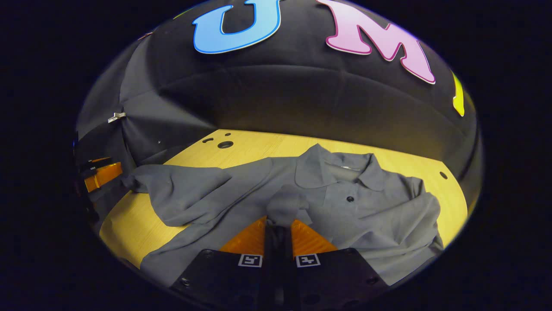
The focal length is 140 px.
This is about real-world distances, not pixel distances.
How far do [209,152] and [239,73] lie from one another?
0.29 metres

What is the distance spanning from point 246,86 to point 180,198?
38.0 cm

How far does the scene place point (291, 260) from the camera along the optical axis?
0.206 ft

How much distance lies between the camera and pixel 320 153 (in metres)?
0.34

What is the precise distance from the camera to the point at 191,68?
309 mm

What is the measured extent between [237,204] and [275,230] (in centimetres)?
14.7

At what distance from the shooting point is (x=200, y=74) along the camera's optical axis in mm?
335

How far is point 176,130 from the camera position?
0.51 metres

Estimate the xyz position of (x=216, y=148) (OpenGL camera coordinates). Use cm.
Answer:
(-19.9, 3.8, -42.3)

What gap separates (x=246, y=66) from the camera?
30.4cm

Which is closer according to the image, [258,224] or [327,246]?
[327,246]

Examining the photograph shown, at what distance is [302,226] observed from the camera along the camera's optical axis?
112 mm

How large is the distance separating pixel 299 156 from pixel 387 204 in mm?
253

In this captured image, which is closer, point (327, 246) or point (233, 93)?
point (327, 246)

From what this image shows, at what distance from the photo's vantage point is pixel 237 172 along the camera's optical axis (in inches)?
12.28

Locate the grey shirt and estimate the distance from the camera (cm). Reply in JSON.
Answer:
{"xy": [345, 207], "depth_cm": 21.4}

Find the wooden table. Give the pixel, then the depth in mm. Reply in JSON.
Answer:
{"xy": [258, 147], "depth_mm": 419}

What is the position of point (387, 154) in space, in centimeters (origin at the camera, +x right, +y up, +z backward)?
(38.7, 1.9, -36.8)

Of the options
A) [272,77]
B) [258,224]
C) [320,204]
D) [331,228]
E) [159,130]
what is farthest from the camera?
[159,130]
